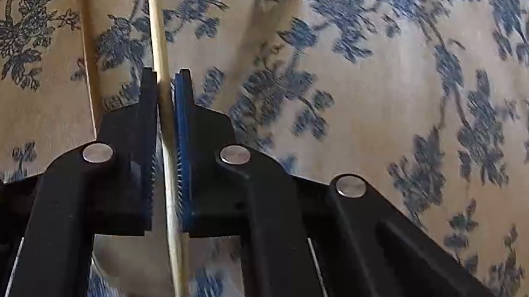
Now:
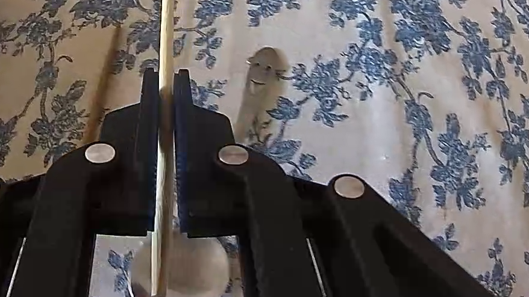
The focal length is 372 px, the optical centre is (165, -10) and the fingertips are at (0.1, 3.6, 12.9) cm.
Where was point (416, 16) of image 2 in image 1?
out of view
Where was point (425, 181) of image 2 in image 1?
[451, 144]
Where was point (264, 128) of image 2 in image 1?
[273, 54]
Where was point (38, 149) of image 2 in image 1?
out of view
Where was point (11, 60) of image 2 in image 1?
out of view
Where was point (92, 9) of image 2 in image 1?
out of view
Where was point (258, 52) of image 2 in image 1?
out of view
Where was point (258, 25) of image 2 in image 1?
out of view
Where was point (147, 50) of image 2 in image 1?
out of view
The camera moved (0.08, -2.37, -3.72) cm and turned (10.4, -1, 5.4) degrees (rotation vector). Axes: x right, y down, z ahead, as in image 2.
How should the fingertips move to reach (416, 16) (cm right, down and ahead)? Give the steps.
Match in image 1: out of view, so can't triangulate
Estimated depth ≈ 21.7 cm
Right of the camera ≈ 17.6 cm
Down from the camera ≈ 1.8 cm
From the fingertips = (right, down, depth) − fingertips = (17.6, 1.8, 21.7) − (0.1, 3.6, 12.9) = (17.5, -1.8, 8.8) cm
Between the fingers? no
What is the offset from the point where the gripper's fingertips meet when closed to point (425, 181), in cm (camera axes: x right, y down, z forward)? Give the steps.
Match in image 1: (451, 144)
Lens distortion: too large to triangulate
Estimated depth ≈ 14.0 cm
Right of the camera ≈ 13.7 cm
Down from the camera ≈ 10.0 cm
From the fingertips = (right, down, depth) − fingertips = (13.7, 10.0, 14.0) − (0.1, 3.6, 12.9) = (13.6, 6.4, 1.1) cm
Between the fingers? no
